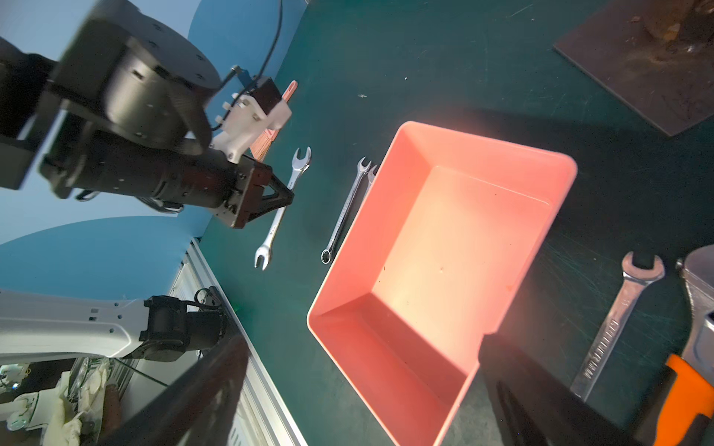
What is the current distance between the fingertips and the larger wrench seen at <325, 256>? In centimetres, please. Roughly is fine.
about 30 cm

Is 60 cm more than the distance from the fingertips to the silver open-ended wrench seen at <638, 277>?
yes

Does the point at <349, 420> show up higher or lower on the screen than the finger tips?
lower

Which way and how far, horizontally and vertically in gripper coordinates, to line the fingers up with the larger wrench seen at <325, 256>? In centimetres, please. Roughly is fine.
left by 5 cm, down by 14 cm

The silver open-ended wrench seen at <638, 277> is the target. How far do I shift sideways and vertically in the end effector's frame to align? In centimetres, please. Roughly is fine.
right by 22 cm, down by 4 cm

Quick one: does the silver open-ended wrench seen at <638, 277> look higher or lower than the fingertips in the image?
higher

